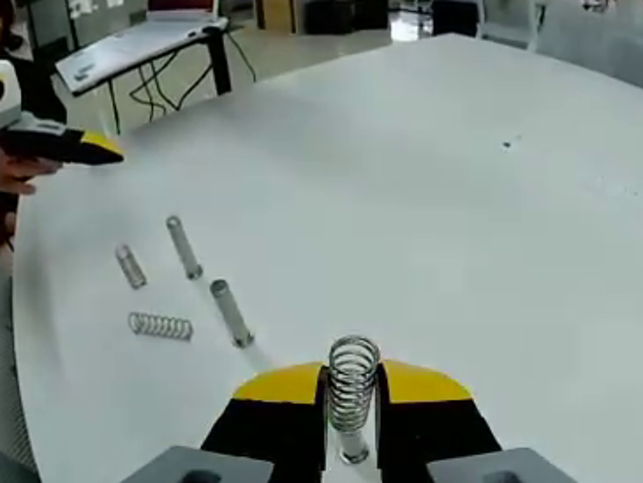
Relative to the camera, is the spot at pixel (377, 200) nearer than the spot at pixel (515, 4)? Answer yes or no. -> yes
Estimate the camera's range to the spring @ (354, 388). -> 12 centimetres
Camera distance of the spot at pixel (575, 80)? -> 64 centimetres
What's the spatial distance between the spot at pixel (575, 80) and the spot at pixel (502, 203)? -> 58 centimetres
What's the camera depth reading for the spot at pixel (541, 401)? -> 19 centimetres
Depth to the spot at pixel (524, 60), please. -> 74 centimetres
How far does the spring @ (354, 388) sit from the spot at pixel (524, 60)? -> 93 centimetres
